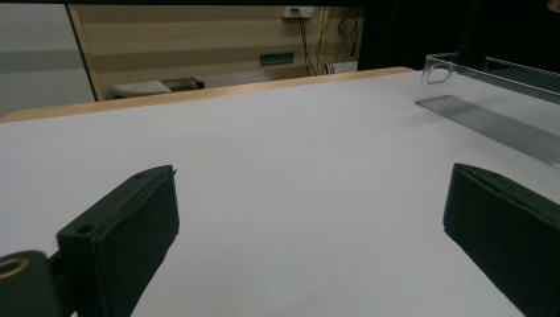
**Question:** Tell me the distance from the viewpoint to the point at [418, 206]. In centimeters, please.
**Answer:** 24.7 centimeters.

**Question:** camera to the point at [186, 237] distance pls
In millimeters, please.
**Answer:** 207 millimeters.

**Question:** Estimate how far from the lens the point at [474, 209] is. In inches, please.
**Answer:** 3.3 inches.

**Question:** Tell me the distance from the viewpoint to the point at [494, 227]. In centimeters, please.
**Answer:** 7.6 centimeters.

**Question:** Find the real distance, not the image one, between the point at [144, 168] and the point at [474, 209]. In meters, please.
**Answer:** 0.269 meters.

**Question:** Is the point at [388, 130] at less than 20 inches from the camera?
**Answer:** Yes.

